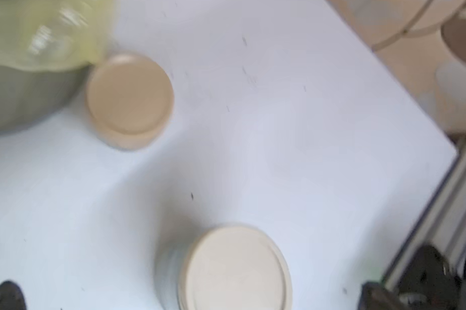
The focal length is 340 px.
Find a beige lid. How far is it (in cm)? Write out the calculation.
Pixel: (127, 87)
Endpoints: (115, 55), (145, 145)
Size in pixels = √((145 − 115)² + (145 − 55)²) = 95 px
Real size ≈ 8.4 cm
Distance from the camera = focal length × real size ÷ size in pixels = 340 × 8.4 ÷ 95 = 30.1 cm
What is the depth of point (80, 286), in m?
0.315
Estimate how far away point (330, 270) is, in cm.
38.6
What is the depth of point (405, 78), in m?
0.569
